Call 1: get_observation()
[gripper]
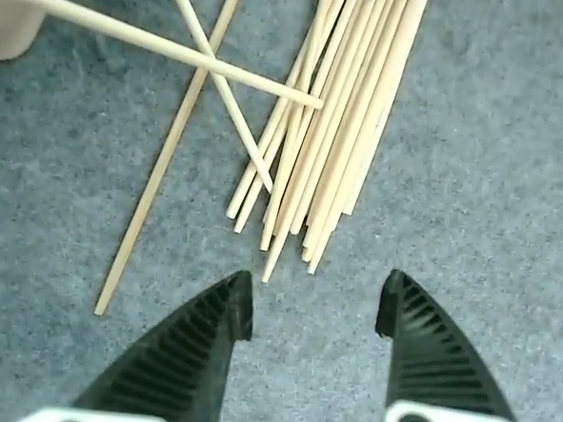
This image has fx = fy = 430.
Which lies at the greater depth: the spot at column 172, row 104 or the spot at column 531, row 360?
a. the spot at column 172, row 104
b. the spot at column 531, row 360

b

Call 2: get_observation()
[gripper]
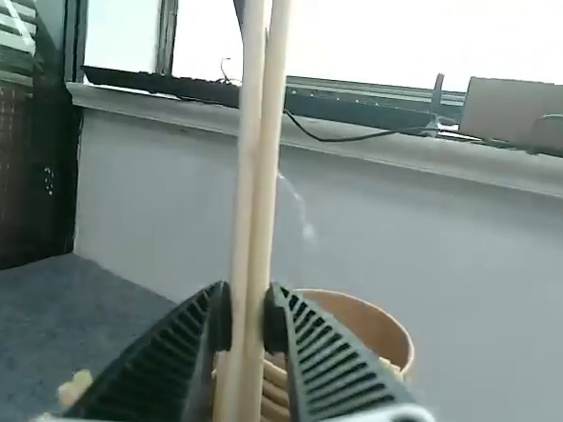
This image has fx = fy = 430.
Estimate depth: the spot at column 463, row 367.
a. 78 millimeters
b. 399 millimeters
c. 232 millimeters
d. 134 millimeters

b

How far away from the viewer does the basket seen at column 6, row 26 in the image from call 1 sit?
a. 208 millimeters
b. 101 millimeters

a

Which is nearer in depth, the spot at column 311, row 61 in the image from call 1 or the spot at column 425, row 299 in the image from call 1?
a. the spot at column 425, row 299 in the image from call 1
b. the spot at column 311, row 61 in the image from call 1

a

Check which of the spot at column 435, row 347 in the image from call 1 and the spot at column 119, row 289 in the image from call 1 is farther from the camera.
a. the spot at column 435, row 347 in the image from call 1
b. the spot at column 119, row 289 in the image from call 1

b

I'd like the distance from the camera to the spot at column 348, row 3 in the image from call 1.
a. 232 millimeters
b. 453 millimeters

a

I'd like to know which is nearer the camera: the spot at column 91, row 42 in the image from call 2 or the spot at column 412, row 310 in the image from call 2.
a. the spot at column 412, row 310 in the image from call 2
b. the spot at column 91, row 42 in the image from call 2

a

